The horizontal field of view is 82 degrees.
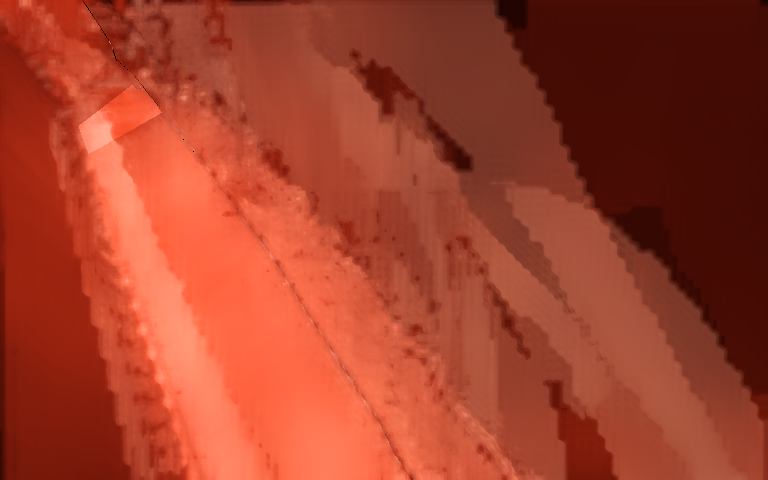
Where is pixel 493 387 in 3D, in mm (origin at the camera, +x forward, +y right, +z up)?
(176, 43, -58)

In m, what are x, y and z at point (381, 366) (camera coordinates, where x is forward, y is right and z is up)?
(0.243, -0.001, -0.069)

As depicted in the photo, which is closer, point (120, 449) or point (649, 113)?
point (649, 113)

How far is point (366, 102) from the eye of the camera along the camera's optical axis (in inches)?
6.86

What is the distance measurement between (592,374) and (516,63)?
0.09 meters

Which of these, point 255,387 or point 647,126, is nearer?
point 647,126

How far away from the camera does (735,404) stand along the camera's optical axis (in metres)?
0.09

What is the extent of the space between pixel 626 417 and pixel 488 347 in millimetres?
58

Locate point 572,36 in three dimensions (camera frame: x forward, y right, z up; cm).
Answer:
(7.9, 3.4, 3.6)

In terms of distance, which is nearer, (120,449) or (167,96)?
(120,449)

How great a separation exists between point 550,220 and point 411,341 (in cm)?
12.6

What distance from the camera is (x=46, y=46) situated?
1.740 ft

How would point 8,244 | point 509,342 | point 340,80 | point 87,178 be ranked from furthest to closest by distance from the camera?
point 87,178 → point 8,244 → point 340,80 → point 509,342

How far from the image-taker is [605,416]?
12.5cm

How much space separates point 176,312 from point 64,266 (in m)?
0.07

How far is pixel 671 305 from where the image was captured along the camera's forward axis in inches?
3.51

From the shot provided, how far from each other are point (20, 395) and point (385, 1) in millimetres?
179

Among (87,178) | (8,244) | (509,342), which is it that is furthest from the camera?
(87,178)

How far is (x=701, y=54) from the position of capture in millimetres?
61

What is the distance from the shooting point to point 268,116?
0.997 ft

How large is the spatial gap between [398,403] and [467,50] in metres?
0.18

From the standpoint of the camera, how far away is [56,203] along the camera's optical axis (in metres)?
0.31

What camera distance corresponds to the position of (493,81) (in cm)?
10.7
